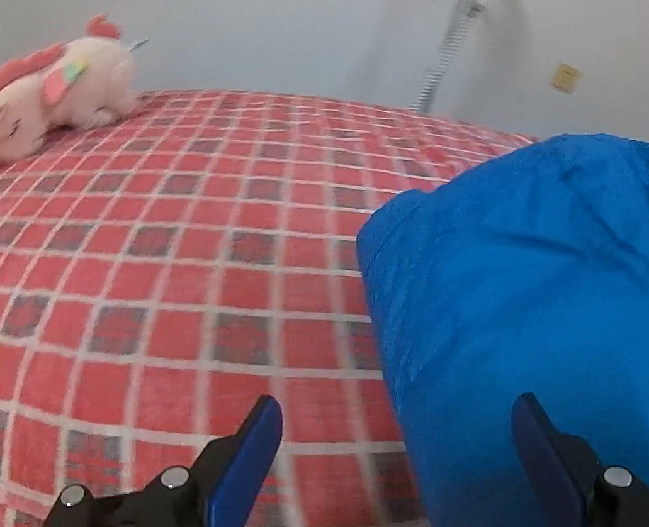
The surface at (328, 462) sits 20cm from the camera.
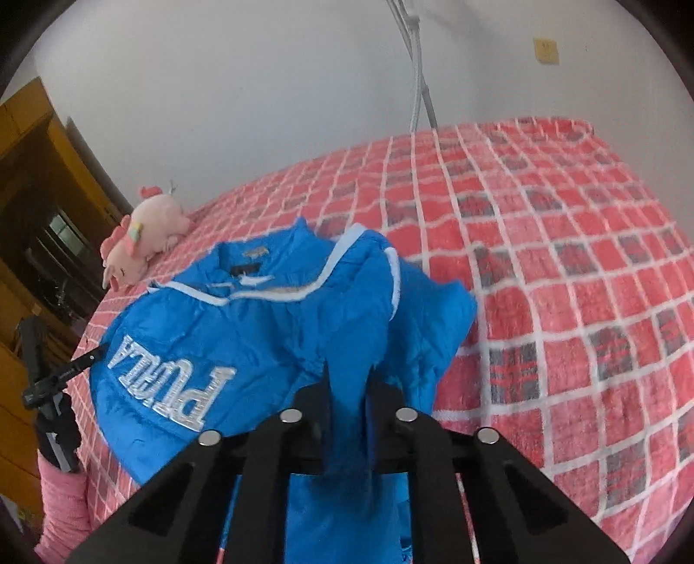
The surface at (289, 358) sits 19cm from the camera.
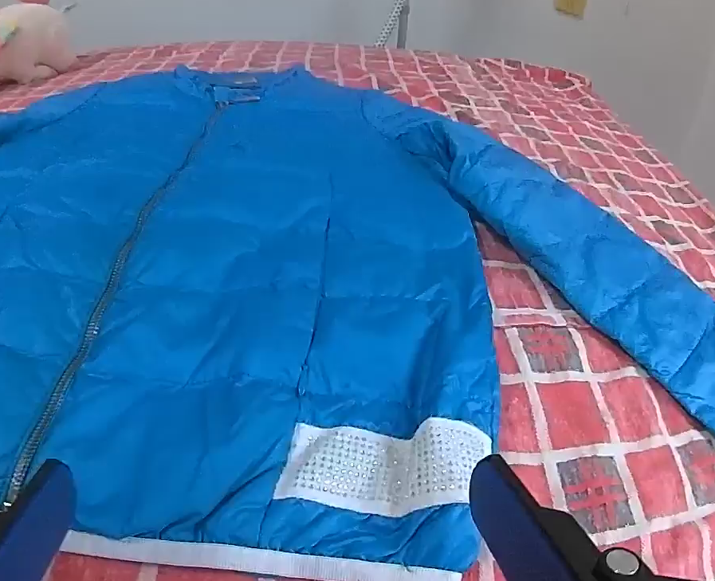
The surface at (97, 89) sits 51cm from the camera.
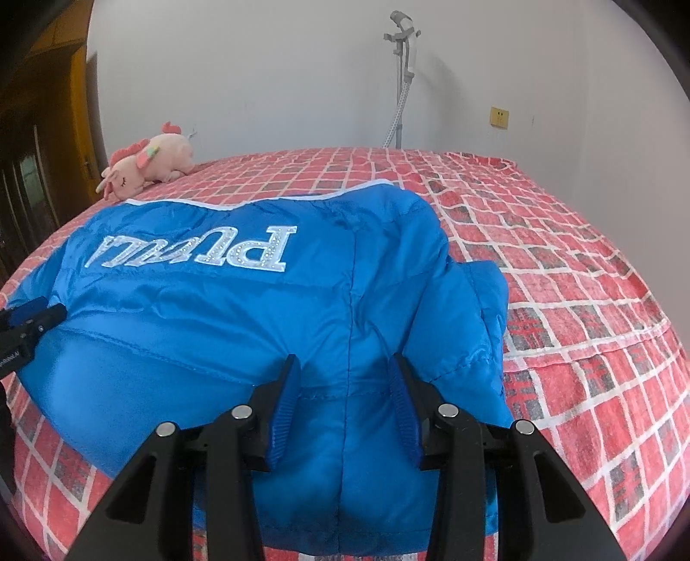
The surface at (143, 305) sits 13cm from the camera.
